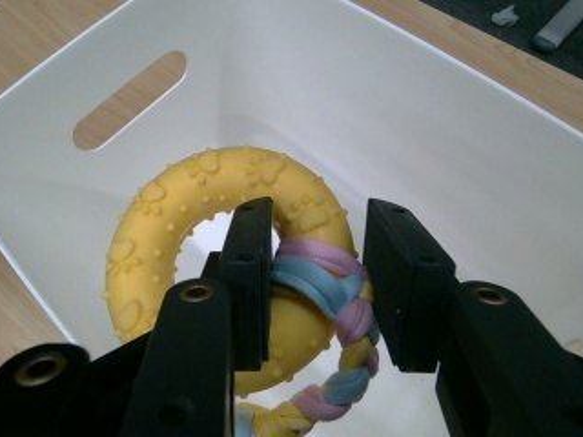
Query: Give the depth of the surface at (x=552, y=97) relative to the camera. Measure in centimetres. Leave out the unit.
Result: 33.7
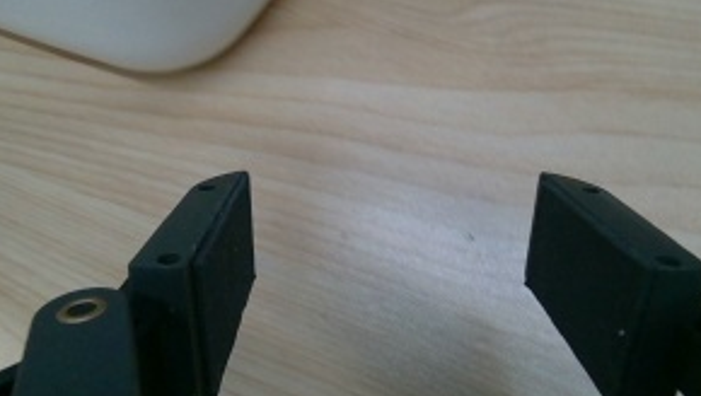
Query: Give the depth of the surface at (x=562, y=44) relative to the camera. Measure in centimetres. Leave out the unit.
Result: 16.6
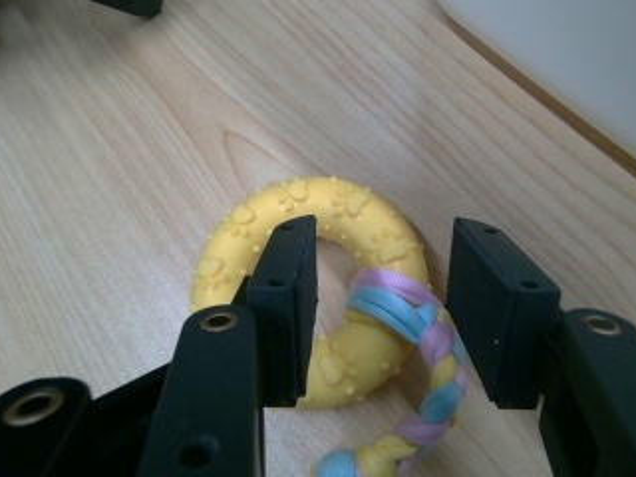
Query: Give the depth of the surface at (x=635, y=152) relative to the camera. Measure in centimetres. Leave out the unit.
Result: 11.9
